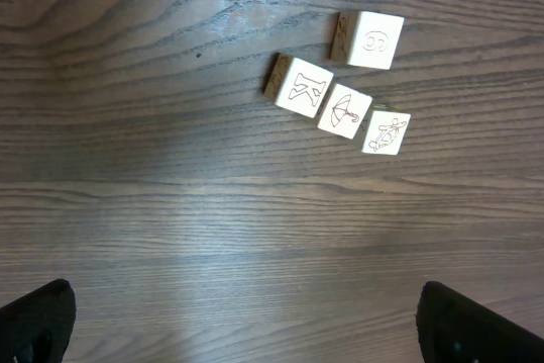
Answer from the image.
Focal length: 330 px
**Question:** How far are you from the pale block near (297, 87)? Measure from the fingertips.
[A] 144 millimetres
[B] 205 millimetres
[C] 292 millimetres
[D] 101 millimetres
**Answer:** [A]

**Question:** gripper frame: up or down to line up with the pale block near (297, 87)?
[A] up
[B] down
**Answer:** [A]

